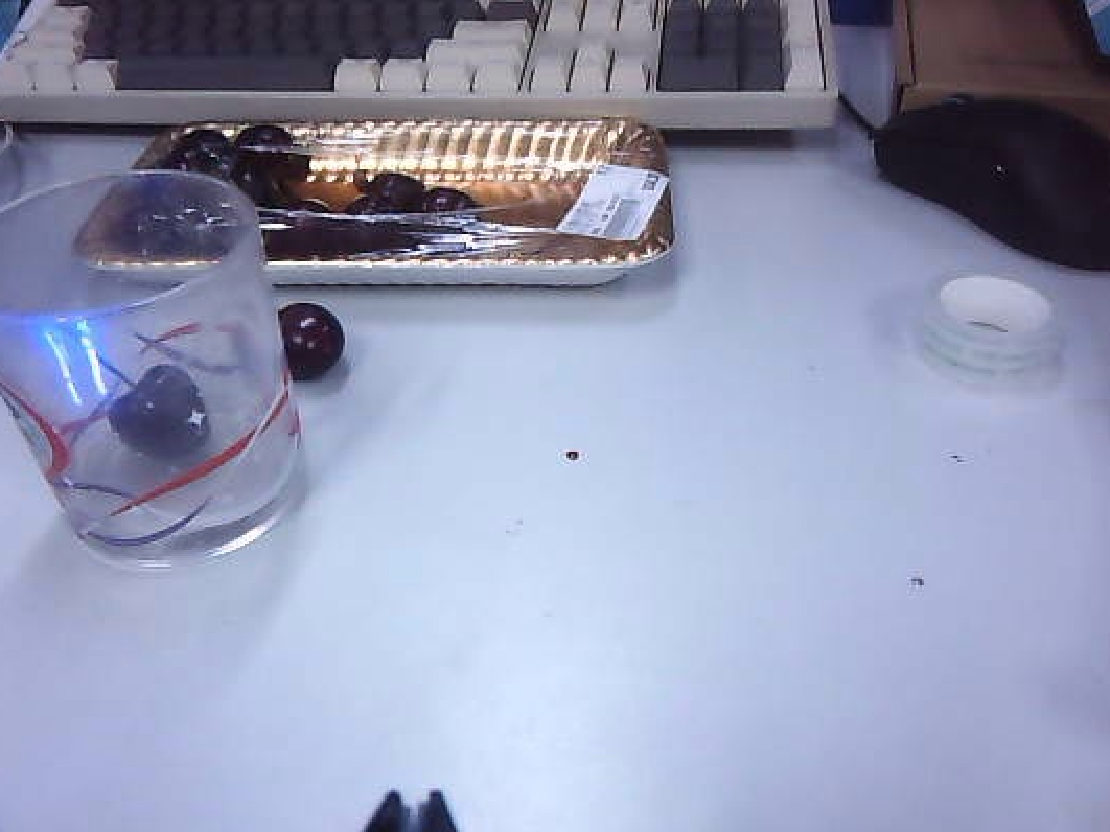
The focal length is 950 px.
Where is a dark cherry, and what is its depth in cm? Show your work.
Location: (162, 421)
Opposite edges: (130, 448), (196, 387)
Size in pixels = √((196 - 130)² + (448 - 387)²) = 90 px
Physical size ≈ 2.4 cm
Depth = focal length × physical size / size in pixels = 950 × 2.4 / 90 = 25.3 cm
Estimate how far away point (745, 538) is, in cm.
27.9
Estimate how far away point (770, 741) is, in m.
0.23
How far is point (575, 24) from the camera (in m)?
0.50
